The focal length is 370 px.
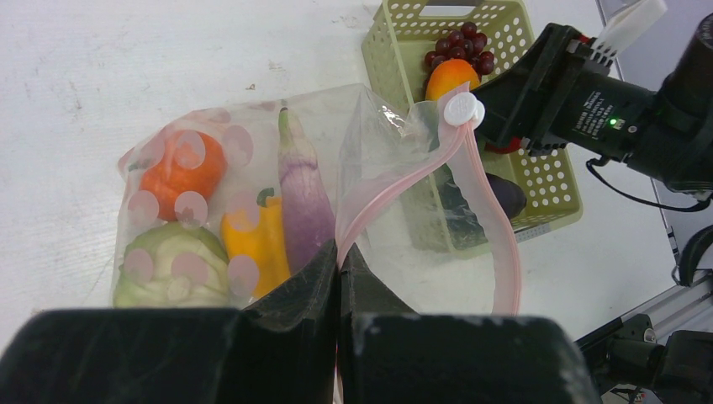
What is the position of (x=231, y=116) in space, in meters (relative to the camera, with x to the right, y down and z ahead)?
(-0.130, -0.095, 0.384)

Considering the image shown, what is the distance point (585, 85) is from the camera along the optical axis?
0.902ft

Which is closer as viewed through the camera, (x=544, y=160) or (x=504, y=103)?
(x=504, y=103)

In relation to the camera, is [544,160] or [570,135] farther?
[544,160]

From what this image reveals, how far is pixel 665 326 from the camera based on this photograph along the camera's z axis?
609 millimetres

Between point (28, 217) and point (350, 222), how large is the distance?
330mm

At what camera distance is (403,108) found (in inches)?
15.35

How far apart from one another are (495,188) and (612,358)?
0.333m

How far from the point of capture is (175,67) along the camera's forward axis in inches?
14.60

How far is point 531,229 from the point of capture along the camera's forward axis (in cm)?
41.9

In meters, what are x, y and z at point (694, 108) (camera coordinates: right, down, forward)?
(0.214, -0.062, 0.226)

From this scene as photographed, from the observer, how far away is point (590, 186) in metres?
0.585

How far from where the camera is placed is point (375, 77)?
436mm

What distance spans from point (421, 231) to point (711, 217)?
0.578 metres

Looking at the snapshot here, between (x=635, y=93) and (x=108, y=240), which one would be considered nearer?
(x=635, y=93)

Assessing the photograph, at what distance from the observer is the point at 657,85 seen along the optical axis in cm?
65.8

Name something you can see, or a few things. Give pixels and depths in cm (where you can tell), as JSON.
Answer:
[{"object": "light purple eggplant", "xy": [301, 198]}, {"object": "pink zipper strip", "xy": [395, 189], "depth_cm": 13.4}, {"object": "yellow pepper", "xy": [253, 244], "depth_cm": 29.0}]

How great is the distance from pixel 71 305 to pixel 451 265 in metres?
0.400
